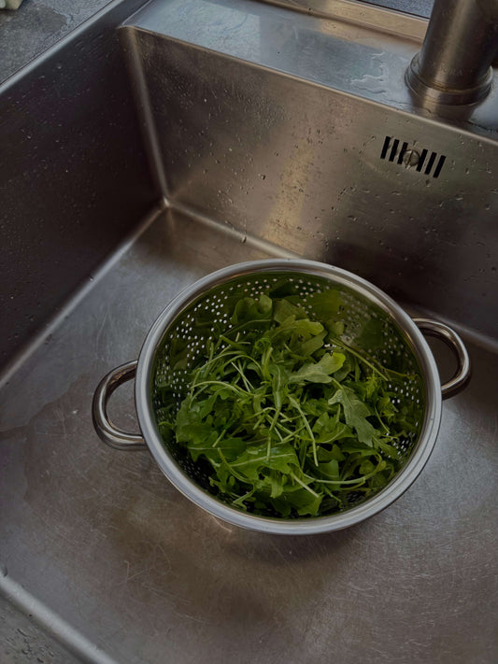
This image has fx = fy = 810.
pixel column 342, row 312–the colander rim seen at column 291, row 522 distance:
203 mm
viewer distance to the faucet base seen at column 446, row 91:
626 mm
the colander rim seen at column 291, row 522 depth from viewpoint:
539 mm
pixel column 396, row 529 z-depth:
657 mm
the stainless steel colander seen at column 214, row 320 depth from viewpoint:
672 mm
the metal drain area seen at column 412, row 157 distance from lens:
646 mm
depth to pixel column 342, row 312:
675 mm
